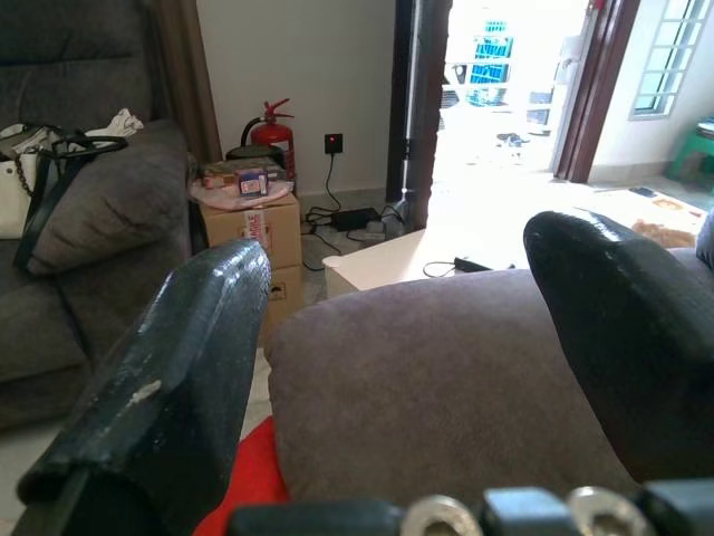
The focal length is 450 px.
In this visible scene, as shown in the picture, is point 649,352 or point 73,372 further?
point 73,372

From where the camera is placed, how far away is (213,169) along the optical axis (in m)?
1.194

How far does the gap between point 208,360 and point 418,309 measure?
427 mm

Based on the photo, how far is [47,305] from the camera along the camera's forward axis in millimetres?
827

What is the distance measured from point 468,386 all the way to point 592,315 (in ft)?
1.180

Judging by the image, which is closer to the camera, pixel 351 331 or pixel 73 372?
pixel 351 331

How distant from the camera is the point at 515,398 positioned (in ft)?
1.373

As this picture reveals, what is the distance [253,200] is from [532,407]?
81.3 cm

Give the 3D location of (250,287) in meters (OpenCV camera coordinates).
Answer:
(-0.019, 0.004, 0.083)

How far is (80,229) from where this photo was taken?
2.518ft

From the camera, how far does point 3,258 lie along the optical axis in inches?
33.30

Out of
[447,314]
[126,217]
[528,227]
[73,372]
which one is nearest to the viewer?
[528,227]

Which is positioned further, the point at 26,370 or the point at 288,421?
the point at 26,370

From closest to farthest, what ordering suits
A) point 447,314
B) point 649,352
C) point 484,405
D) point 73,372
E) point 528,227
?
point 649,352, point 528,227, point 484,405, point 447,314, point 73,372

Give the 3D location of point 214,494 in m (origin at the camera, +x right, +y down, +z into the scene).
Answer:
(-0.021, 0.035, 0.068)

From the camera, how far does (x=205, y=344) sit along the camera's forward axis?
2.43 inches

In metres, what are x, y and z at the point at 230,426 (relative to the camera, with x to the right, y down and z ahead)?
(-0.020, 0.025, 0.070)

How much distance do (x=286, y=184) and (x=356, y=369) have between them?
0.797m

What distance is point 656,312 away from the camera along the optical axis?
0.206 feet

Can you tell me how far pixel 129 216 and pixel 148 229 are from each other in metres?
0.038

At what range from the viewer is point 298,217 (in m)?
1.107

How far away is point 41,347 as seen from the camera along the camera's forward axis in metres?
0.848

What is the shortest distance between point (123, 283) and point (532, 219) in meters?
0.892
